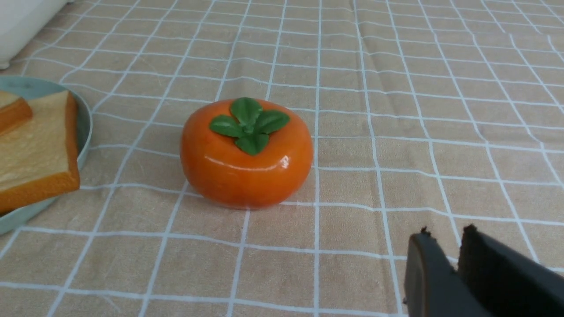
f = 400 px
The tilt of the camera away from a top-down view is 48°.
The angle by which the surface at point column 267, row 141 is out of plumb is 76°.
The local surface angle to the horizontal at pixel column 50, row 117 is 8°.
